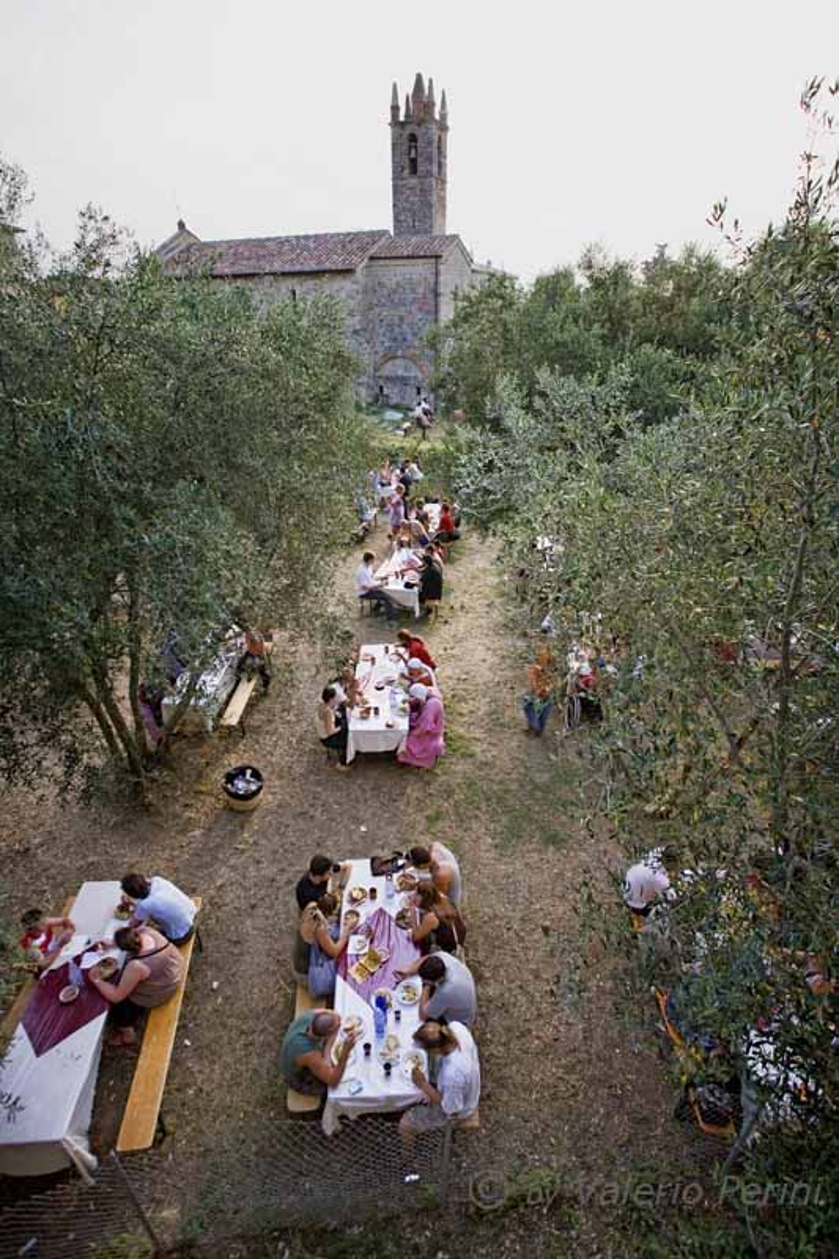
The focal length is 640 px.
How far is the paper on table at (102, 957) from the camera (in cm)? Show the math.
Endpoints: (79, 961), (120, 961)
True span ≈ 38.2 cm
Span in pixels = 120 − 79 = 41 px
Depth = focal length × true span / span in pixels = 640 × 38.2 / 41 = 596.3 cm
